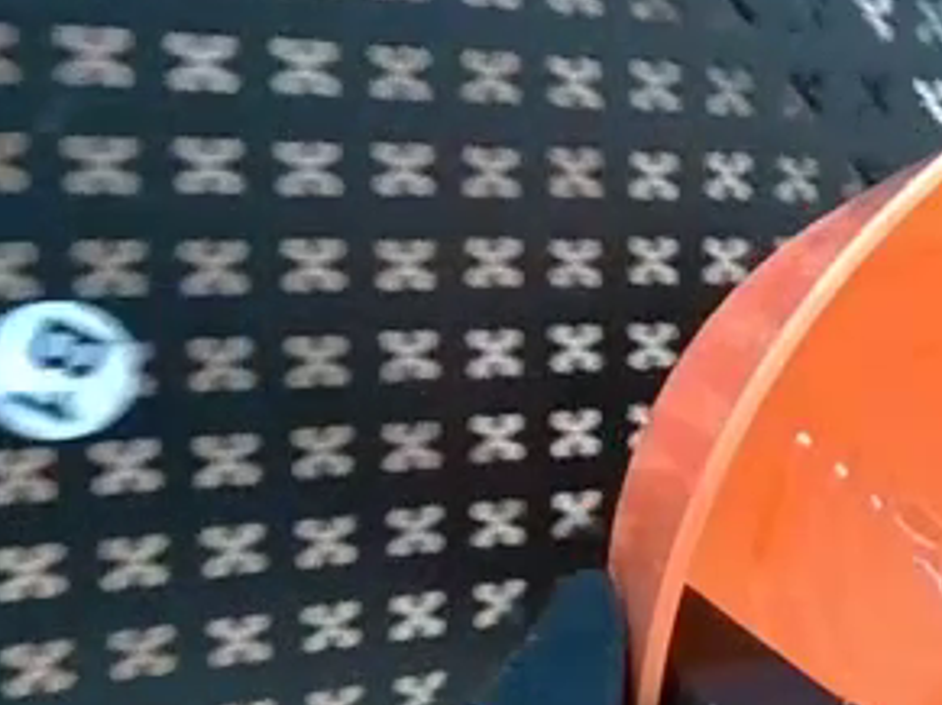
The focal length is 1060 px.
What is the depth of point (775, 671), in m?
0.08
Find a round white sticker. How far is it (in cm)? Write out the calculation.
Location: (56, 354)
Opposite edges: (53, 302), (53, 438)
Span in pixels = 438 - 302 = 136 px
Physical span ≈ 1.5 cm
Distance = focal length * physical span / span in pixels = 1060 * 1.5 / 136 = 11.7 cm
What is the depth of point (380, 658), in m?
0.14
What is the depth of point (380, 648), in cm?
13.7
